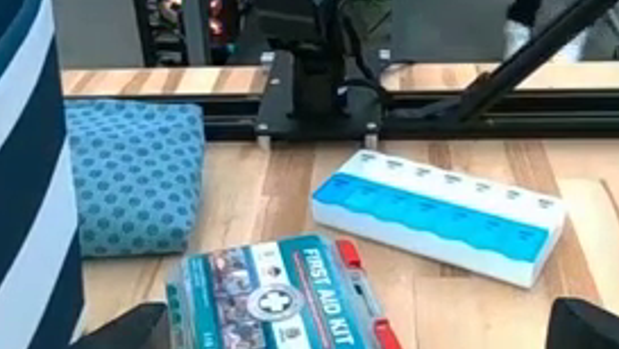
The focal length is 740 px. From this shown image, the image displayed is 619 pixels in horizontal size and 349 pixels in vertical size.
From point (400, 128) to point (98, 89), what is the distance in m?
0.376

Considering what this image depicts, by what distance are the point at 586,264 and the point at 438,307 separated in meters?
0.128

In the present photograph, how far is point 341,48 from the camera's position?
711 mm

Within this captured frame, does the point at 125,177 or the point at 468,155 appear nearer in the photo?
the point at 125,177

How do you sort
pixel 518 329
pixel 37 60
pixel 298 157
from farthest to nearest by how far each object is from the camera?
1. pixel 298 157
2. pixel 518 329
3. pixel 37 60

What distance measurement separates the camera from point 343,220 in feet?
1.966

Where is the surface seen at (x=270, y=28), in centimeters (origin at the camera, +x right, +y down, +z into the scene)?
(-3.6, -13.5, 68.6)

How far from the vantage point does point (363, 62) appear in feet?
2.481

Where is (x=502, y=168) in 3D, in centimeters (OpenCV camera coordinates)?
(17.9, -0.5, 68.8)

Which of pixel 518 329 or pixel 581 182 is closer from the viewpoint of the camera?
pixel 518 329

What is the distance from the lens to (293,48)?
710 millimetres

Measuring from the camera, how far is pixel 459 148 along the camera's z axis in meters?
0.726

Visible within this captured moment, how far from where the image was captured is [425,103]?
30.45 inches

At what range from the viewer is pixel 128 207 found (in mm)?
590

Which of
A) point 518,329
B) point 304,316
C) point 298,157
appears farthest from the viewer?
point 298,157

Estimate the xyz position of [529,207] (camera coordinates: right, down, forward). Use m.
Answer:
(0.171, 0.026, 0.574)

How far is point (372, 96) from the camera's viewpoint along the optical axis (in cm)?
76.1

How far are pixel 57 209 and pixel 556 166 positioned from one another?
459 millimetres

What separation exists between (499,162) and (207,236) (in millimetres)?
284

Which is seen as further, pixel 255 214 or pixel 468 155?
pixel 468 155

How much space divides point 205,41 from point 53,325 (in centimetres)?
184.9

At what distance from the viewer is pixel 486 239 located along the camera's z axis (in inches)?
21.49

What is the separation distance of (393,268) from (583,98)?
1.076 feet
